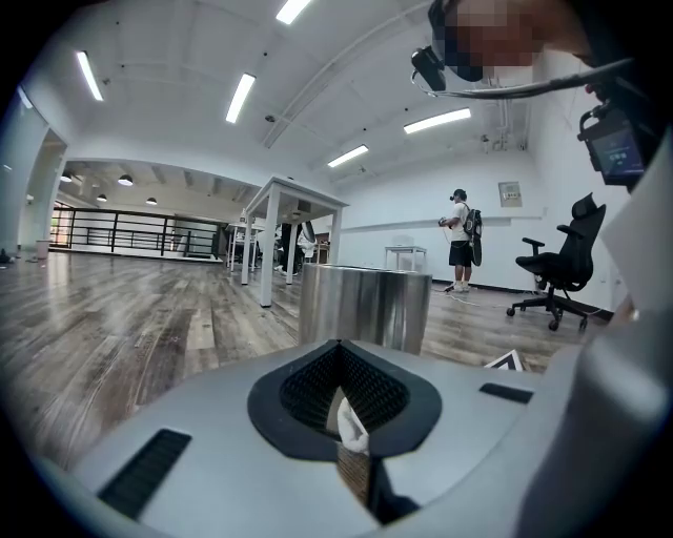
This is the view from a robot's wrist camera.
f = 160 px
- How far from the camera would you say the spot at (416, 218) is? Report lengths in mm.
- 3679 millimeters.
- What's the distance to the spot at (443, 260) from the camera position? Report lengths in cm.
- 332.2 centimeters.
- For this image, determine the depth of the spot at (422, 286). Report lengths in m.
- 0.202 meters.
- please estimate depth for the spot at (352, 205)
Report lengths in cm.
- 517.1 centimeters.
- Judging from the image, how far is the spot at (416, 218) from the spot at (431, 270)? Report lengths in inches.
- 53.7 inches.
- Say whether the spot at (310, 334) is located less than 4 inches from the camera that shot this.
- No.
